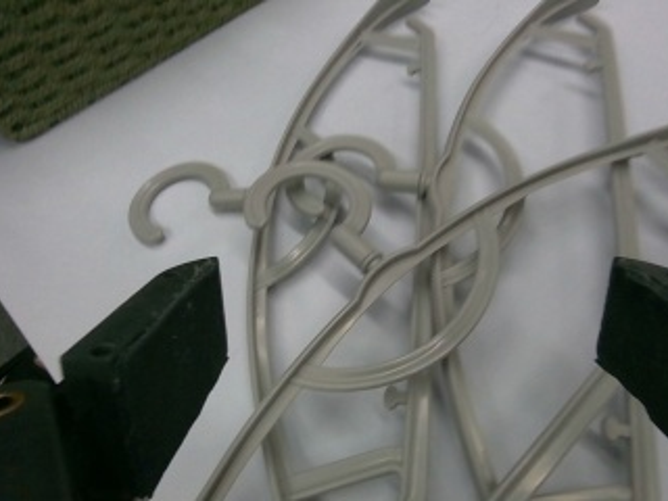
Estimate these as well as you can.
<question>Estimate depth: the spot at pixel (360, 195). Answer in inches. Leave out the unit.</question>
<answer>10.3</answer>
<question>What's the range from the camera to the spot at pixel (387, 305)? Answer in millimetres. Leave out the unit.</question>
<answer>230</answer>
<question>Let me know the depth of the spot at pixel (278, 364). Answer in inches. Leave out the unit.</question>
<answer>8.8</answer>
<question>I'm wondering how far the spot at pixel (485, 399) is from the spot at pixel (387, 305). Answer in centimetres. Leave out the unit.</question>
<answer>6.5</answer>
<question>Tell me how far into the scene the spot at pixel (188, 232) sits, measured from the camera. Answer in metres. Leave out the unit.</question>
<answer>0.276</answer>
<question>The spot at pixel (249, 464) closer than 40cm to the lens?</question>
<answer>yes</answer>
